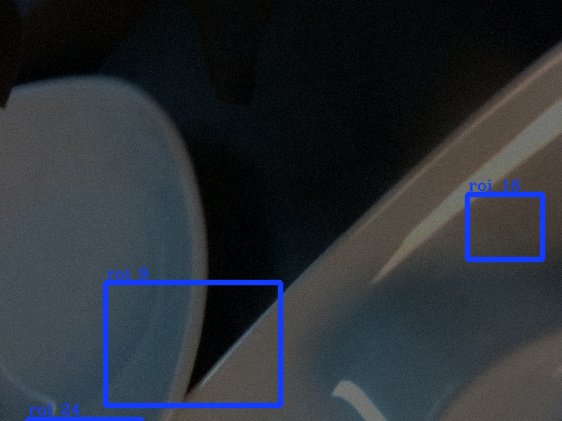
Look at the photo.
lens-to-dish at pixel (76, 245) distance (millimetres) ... 175
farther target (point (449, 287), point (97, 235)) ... point (97, 235)
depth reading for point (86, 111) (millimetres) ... 161
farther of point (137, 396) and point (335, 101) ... point (335, 101)
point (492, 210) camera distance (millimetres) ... 142
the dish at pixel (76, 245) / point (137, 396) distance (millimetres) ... 55
